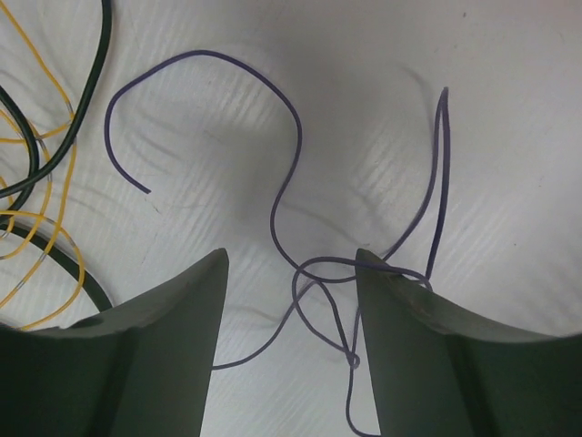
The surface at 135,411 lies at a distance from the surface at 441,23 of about 0.17 meters.
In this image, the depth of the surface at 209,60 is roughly 0.15 meters.
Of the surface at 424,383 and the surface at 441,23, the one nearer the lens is the surface at 424,383.
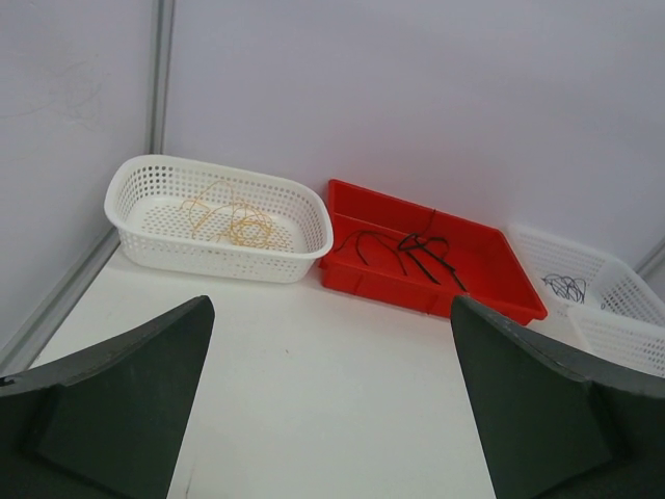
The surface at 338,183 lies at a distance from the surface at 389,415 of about 0.51 meters.
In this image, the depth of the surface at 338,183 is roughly 0.89 meters.
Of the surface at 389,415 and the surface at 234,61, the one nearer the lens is the surface at 389,415.
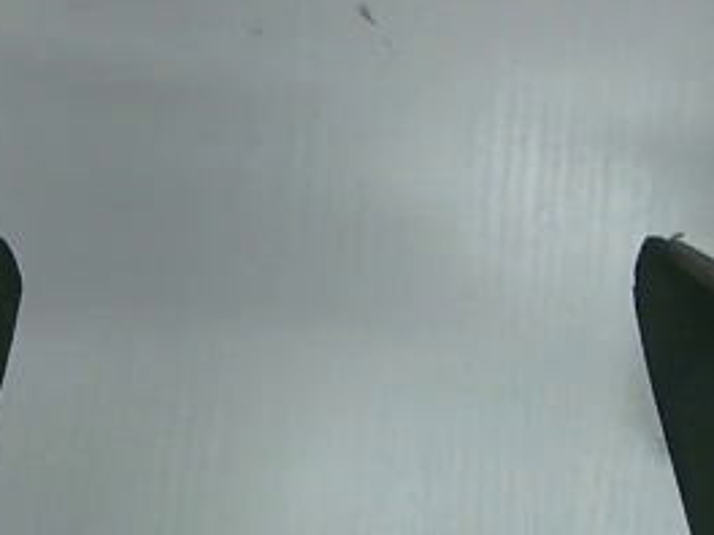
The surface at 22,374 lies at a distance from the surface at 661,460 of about 0.20 meters.
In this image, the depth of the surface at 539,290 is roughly 0.33 meters.
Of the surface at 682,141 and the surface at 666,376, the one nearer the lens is the surface at 666,376.
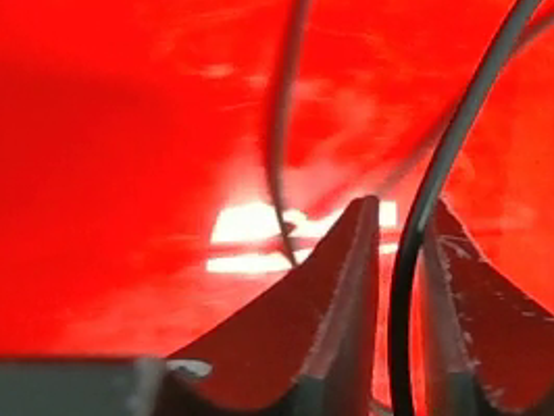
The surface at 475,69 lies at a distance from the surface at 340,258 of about 0.11 meters.
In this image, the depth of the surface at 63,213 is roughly 0.19 meters.
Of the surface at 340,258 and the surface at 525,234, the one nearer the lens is the surface at 340,258.
